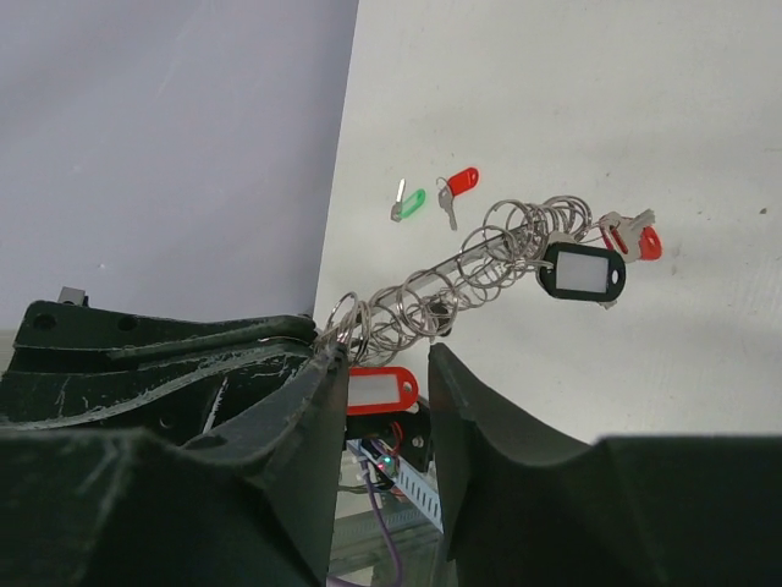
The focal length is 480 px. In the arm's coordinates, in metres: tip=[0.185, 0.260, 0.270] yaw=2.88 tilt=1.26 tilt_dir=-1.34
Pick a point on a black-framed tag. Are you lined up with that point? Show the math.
Black-framed tag: at (588, 274)
Spot straight below the gripper: (729, 352)
Error right in the picture ≈ 0.022 m (measured in the arm's xy plane; from this camera angle, the point appears left of the landing spot)
Error up in the picture ≈ 0.029 m
Picture right, in the arm's axes = (cos(yaw), sin(yaw)) = (cos(2.88), sin(2.88)) = (-0.966, 0.259)
Picture up, in the arm's axes = (-sin(yaw), cos(yaw)) = (-0.259, -0.966)
Move = error right * picture right + error up * picture up = 0.022 * (-0.966, 0.259) + 0.029 * (-0.259, -0.966) = (-0.029, -0.022) m
Goal = tip + move = (0.185, 0.260) + (-0.029, -0.022) = (0.156, 0.238) m
Length of the move = sqrt((-0.029)^2 + (-0.022)^2) = 0.036 m
Lined up (within 0.02 m)? 0.036 >= 0.02, so no
